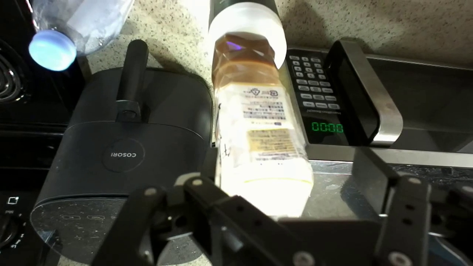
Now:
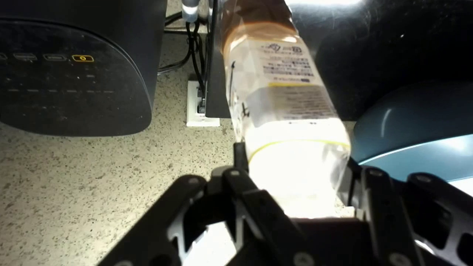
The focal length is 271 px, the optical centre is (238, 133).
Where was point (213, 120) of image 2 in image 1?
hidden
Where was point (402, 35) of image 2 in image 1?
hidden
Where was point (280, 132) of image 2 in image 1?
moved
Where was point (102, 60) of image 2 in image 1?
hidden
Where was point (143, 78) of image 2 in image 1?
hidden
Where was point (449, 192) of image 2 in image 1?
on the gripper
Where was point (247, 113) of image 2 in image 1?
moved
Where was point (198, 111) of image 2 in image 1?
hidden
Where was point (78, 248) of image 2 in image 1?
out of view
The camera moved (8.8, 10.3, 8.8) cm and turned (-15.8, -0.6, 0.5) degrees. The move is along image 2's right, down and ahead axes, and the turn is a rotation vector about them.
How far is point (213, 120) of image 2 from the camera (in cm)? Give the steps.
Match in image 1: hidden, so can't triangulate
Depth by eye ≈ 57.7 cm
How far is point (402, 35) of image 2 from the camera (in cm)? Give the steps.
Match in image 1: hidden, so can't triangulate
Depth by eye ≈ 34.1 cm
